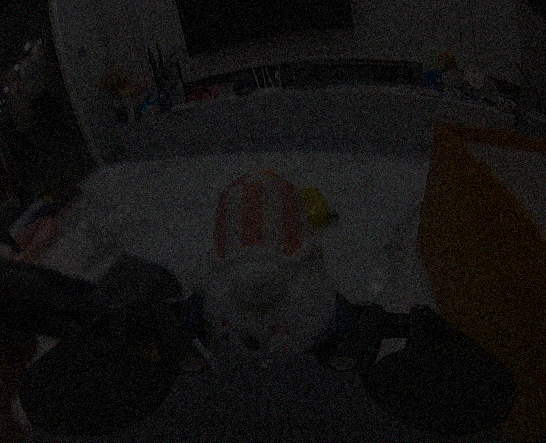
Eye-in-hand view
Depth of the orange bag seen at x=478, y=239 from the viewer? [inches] around 4.1 inches
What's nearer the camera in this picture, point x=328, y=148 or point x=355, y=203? point x=355, y=203
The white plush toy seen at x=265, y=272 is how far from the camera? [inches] around 3.8 inches
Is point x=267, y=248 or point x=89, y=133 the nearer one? point x=267, y=248
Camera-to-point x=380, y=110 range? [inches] around 48.5 inches
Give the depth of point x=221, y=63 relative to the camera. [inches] around 63.5 inches
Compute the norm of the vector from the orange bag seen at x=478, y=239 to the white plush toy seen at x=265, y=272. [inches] around 4.5 inches
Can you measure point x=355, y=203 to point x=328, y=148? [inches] around 46.3 inches
